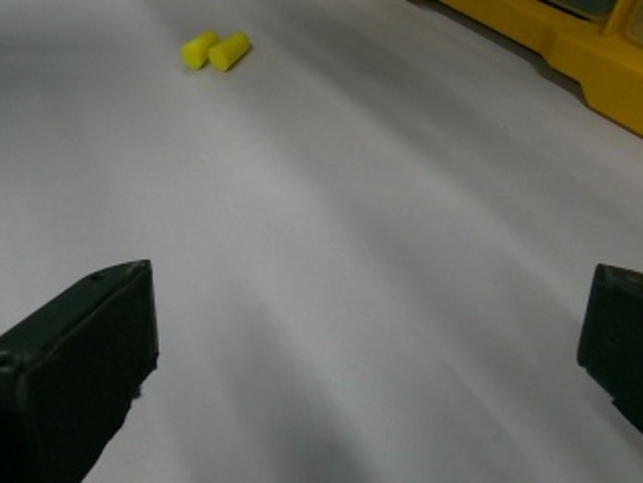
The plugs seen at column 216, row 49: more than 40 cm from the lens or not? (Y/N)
N.
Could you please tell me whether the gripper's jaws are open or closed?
The gripper's jaws are open.
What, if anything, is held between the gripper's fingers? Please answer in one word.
Nothing
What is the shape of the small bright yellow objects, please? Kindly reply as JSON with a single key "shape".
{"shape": "cylindrical"}
